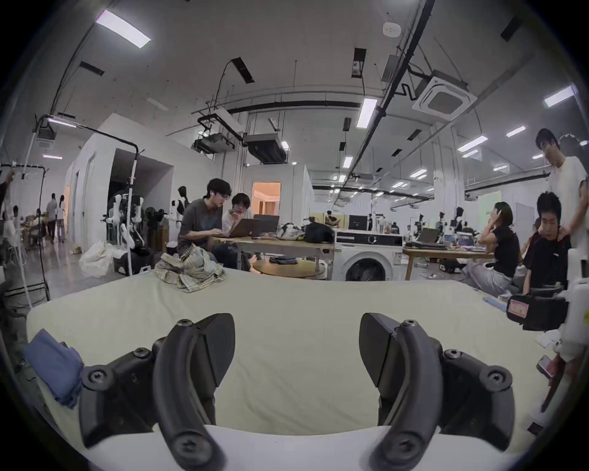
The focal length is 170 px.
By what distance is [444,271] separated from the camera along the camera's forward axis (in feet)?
9.932

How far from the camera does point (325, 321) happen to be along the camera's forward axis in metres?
0.518

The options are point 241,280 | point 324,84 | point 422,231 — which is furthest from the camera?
point 324,84

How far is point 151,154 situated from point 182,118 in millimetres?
1949

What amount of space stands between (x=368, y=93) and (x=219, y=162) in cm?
526.8

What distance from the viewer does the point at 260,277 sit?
3.149 ft

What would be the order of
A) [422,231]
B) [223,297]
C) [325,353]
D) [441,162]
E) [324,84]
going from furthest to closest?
[441,162] > [324,84] > [422,231] > [223,297] > [325,353]

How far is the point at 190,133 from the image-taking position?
14.754 ft

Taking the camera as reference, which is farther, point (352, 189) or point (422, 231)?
point (352, 189)

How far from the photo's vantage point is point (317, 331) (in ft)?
1.515

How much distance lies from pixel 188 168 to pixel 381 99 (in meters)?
5.559

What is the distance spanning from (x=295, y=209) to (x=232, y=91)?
4.407 metres

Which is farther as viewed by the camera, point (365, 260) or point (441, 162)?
point (441, 162)

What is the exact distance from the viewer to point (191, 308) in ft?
1.630

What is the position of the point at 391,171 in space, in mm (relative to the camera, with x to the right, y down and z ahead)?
(4631, -3108, 7182)

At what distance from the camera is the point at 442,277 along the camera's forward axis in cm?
269.4

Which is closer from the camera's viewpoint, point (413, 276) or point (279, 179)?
point (413, 276)

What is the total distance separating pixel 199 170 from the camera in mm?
4906

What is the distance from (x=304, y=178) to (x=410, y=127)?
490.8 cm

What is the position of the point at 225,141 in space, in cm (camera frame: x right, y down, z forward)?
(-225.5, -309.3, 489.1)

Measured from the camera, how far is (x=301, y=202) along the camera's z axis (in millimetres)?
6187

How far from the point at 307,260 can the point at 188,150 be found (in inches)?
195.82

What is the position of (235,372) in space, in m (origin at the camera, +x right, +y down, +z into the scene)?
(-0.121, 0.280, 0.274)
